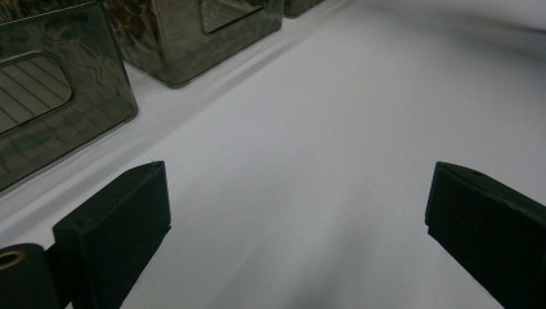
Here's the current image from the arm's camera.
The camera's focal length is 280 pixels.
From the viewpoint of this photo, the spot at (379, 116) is 21.4 centimeters away.
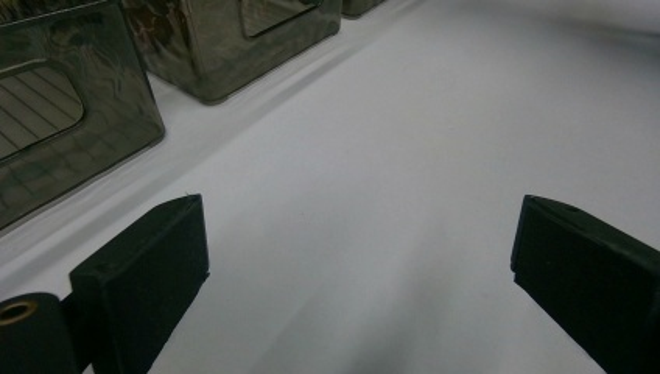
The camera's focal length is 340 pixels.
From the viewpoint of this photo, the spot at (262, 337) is 12.9 centimeters away.
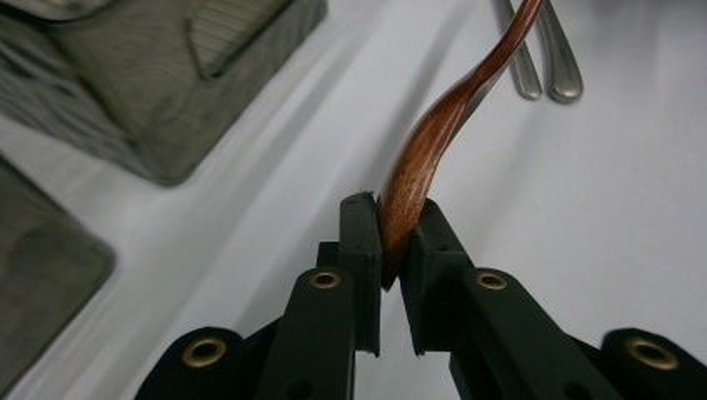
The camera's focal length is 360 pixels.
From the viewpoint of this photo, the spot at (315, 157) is 17.0 centimeters away.
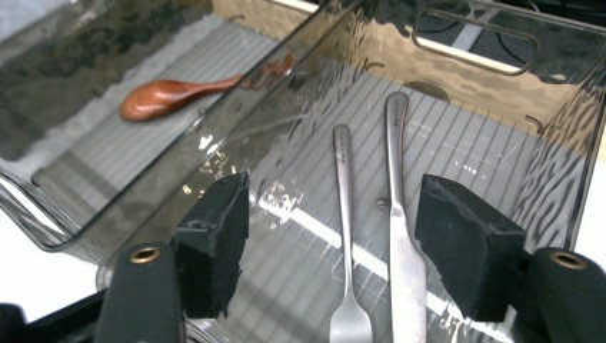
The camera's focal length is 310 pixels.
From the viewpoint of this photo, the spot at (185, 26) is 33.1 centimeters away.
